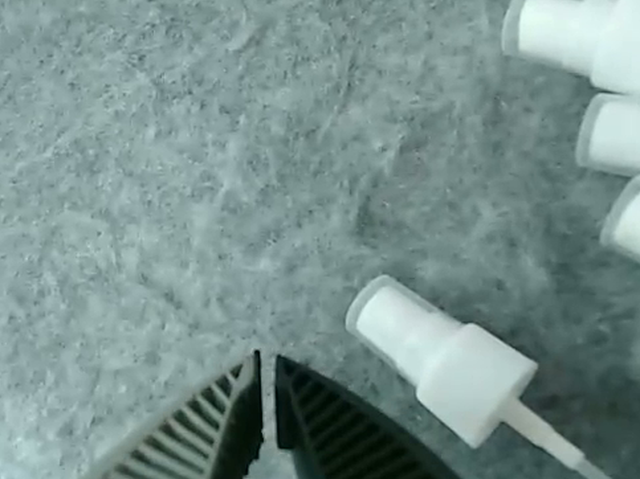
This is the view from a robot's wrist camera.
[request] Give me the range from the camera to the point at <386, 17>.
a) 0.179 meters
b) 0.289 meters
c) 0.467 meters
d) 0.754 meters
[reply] a
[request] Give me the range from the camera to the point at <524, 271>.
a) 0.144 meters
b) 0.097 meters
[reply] a
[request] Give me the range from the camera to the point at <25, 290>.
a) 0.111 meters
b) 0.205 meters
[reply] b
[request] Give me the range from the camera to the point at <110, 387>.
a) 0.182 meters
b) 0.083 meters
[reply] a
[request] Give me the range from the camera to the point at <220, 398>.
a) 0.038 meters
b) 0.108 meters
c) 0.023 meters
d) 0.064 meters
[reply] b
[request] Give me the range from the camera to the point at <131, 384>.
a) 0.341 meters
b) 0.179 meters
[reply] b
